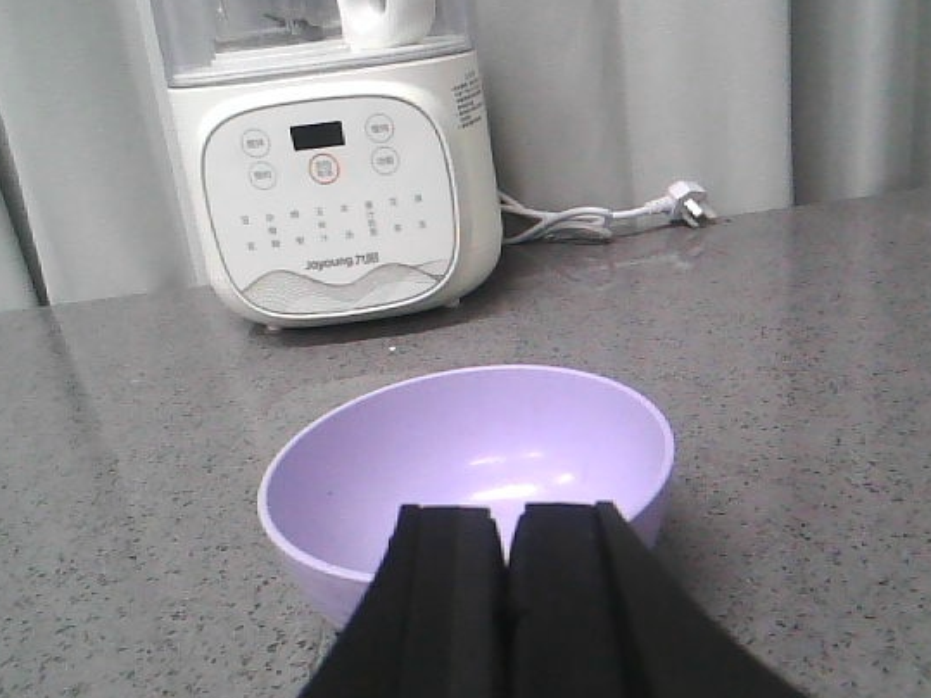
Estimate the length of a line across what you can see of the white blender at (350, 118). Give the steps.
True span ≈ 18.8 cm
Opposite edges: (180, 149), (481, 95)
Apparent span = √((481 - 180)² + (149 - 95)²) = 306 px
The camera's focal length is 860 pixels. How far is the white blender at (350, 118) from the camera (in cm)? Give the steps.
Distance = focal length × true span / apparent span = 860 × 18.8 / 306 = 52.8 cm
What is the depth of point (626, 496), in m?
0.295
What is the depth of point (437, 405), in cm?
33.5
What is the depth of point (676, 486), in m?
0.351
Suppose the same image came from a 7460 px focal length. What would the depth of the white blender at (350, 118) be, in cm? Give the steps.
Distance = focal length × true span / apparent span = 7460 × 18.8 / 306 = 458.3 cm
